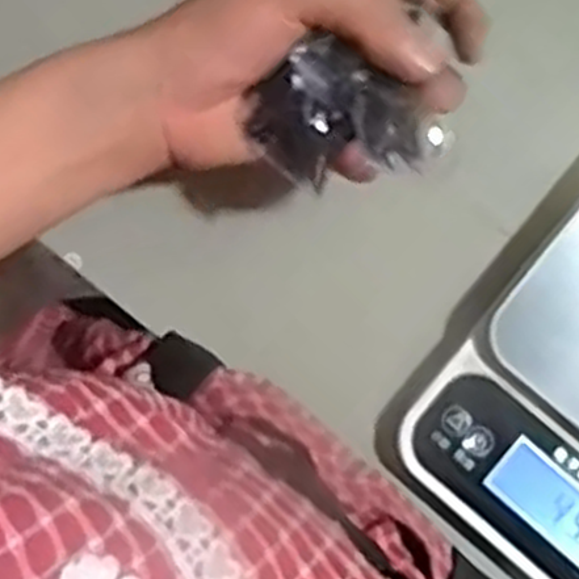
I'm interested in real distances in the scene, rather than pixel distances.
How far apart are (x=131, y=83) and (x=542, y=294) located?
0.197 meters

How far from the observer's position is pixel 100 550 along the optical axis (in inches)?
9.51

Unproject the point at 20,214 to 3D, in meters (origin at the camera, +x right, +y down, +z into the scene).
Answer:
(-0.100, -0.029, 0.386)

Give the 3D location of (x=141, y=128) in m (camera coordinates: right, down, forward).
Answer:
(-0.055, -0.060, 0.377)

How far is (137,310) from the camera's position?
48.9 centimetres

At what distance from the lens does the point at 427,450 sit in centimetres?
44.5

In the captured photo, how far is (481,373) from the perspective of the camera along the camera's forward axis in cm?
44.7

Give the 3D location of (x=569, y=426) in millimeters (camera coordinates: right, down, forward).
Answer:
(119, 57, 437)

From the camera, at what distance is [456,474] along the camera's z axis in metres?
0.446

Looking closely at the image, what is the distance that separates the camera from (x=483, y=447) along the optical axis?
0.443 m

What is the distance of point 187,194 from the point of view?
48.2 cm

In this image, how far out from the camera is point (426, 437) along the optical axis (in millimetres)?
445

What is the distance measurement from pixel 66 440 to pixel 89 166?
0.470 ft

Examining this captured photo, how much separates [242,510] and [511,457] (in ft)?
0.647

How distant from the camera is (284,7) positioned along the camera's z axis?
35.2cm
